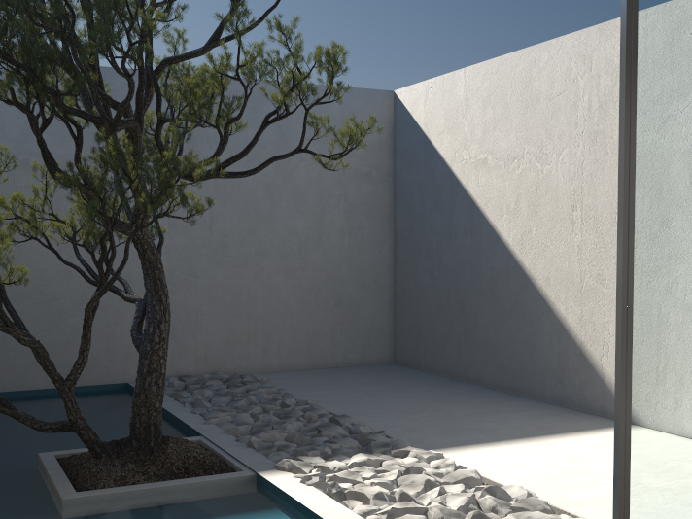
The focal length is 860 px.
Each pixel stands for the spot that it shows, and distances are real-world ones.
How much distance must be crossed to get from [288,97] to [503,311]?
344 centimetres

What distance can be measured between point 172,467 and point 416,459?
1.34 m

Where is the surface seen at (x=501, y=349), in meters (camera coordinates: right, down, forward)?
(1.29, 0.75, 7.11)

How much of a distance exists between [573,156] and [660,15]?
4010 millimetres

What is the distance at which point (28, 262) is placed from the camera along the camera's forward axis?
284 inches

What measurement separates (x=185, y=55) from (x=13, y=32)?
0.86 m

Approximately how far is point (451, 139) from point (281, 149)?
162cm

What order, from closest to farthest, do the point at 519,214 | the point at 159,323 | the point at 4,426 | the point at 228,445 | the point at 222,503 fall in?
1. the point at 222,503
2. the point at 159,323
3. the point at 228,445
4. the point at 4,426
5. the point at 519,214

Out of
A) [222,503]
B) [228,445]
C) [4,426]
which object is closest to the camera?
[222,503]

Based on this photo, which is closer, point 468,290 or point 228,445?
point 228,445

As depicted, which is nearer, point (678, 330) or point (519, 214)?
point (678, 330)

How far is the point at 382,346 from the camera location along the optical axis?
28.6 feet

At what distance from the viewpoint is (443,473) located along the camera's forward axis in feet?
15.0

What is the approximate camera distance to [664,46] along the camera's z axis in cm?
240

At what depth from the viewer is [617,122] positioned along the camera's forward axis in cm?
592

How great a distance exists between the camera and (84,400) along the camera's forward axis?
6979 millimetres

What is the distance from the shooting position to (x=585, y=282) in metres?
6.21

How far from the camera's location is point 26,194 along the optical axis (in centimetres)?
720

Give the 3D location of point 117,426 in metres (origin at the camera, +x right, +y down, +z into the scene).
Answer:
(-1.61, 1.17, 6.01)

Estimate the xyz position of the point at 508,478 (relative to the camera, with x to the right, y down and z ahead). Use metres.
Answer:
(0.85, 1.15, 4.46)

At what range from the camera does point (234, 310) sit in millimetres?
8013

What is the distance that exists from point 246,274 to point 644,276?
5936 millimetres

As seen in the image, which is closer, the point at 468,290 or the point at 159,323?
the point at 159,323
